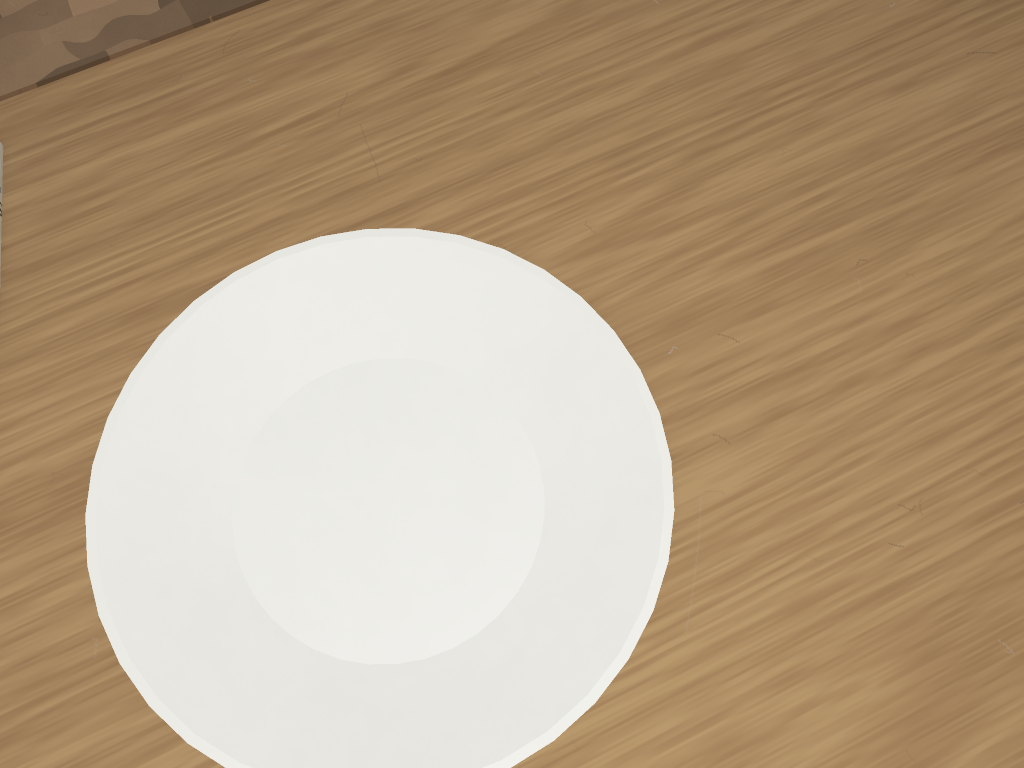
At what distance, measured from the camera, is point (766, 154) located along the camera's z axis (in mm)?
374

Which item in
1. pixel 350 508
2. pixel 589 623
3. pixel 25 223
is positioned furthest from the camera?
pixel 25 223

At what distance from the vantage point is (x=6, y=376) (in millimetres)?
346

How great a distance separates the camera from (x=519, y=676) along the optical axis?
298 millimetres

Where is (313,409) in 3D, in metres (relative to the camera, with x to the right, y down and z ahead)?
(-0.066, 0.008, 0.337)

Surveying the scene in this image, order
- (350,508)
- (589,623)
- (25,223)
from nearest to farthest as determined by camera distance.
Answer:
(589,623) < (350,508) < (25,223)

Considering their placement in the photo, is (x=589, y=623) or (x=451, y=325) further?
(x=451, y=325)

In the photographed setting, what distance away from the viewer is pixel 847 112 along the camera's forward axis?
380 mm

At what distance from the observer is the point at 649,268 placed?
1.175ft

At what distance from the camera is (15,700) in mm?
309

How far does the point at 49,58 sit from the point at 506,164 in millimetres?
180

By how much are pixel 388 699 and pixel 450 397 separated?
0.320 ft

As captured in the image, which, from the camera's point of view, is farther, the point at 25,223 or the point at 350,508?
the point at 25,223

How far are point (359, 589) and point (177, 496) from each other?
6.4cm

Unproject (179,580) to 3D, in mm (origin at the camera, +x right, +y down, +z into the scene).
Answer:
(-101, 60, 309)

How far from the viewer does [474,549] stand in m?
0.320

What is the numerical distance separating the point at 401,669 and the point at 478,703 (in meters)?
0.027

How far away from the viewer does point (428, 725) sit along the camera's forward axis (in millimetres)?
293

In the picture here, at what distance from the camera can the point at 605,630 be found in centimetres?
29.6

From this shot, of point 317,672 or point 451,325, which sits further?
point 451,325

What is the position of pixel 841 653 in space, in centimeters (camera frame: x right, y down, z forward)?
(10.1, 8.3, 31.2)

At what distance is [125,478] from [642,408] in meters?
0.160

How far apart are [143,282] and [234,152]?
59 mm
